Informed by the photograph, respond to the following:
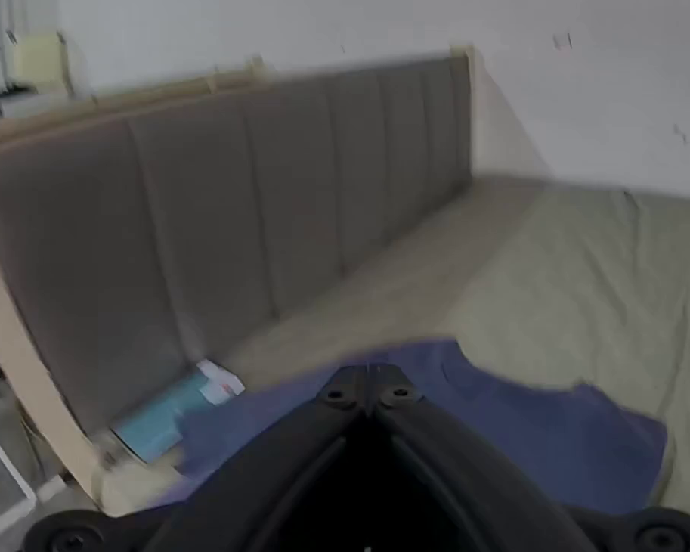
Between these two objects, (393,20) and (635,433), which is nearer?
(635,433)

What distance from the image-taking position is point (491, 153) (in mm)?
1174

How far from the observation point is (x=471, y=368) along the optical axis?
0.52 meters

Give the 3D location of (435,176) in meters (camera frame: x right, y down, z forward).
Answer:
(0.212, -0.229, 0.967)

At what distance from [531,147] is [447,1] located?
48.6 cm

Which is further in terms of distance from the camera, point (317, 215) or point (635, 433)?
point (317, 215)

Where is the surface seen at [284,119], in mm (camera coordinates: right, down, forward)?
(-85, -212, 556)

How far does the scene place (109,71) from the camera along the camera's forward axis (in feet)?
7.60

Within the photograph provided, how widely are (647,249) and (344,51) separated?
1105 millimetres

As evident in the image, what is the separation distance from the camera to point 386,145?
2.521ft

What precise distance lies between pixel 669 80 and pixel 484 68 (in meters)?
0.52

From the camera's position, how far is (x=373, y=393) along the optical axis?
3.96 inches

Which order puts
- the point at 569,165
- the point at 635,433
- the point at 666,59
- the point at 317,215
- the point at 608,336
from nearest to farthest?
the point at 635,433, the point at 608,336, the point at 317,215, the point at 666,59, the point at 569,165

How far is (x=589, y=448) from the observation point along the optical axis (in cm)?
38.4

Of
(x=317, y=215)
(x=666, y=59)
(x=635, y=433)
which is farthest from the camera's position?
(x=666, y=59)

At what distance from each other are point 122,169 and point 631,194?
3.599 feet

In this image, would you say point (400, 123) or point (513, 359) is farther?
point (400, 123)

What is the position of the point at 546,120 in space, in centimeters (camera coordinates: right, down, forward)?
(55.3, -40.8, 103.1)

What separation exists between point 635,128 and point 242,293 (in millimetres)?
1019

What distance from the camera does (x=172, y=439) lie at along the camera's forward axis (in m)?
0.45

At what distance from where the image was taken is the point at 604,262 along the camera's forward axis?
2.231 ft

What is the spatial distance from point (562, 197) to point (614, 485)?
794 mm

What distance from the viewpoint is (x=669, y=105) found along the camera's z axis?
2.664ft
